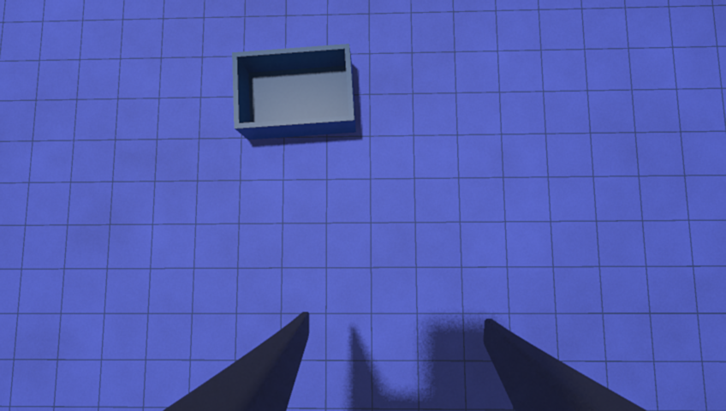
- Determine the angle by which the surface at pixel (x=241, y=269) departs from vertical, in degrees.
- 90 deg.
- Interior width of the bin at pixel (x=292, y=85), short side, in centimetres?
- 3.8 centimeters.
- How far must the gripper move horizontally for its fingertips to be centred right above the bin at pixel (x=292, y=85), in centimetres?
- 13.0 centimeters.
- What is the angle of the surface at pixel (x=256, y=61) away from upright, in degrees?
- 0 deg.
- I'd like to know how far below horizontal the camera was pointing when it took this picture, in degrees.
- 84 deg.
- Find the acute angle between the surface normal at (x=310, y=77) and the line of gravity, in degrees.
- 0 deg.
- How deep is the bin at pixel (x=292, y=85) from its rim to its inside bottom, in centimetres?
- 2.0 centimeters.
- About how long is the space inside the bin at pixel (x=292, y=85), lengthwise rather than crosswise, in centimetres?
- 6.0 centimeters.
